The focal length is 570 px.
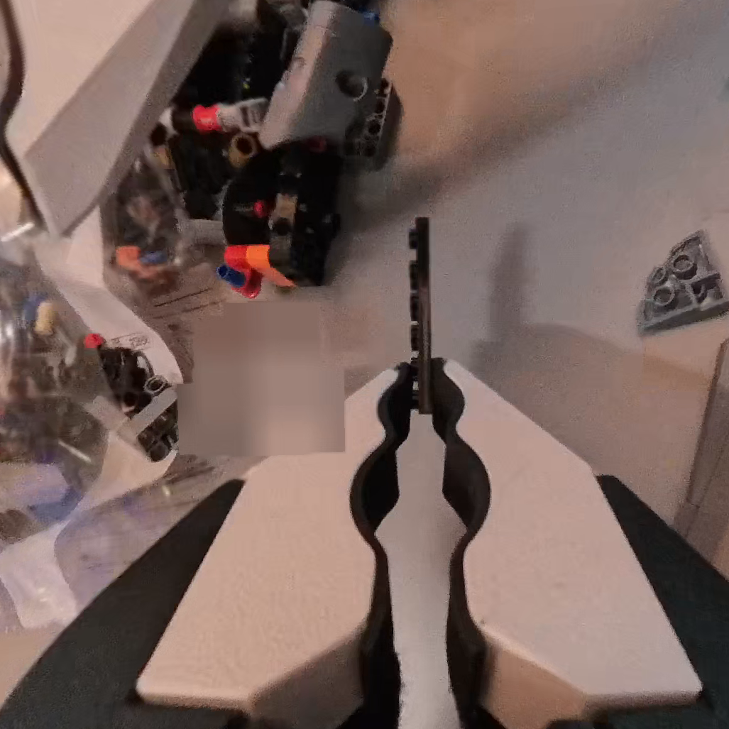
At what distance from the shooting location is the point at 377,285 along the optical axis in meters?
0.21

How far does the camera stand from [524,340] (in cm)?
18.2

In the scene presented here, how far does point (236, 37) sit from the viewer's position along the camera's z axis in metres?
0.21

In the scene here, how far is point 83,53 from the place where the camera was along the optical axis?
0.09 metres

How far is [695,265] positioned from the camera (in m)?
0.17

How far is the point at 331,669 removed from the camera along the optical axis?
0.06 m

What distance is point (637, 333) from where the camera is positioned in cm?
17.0
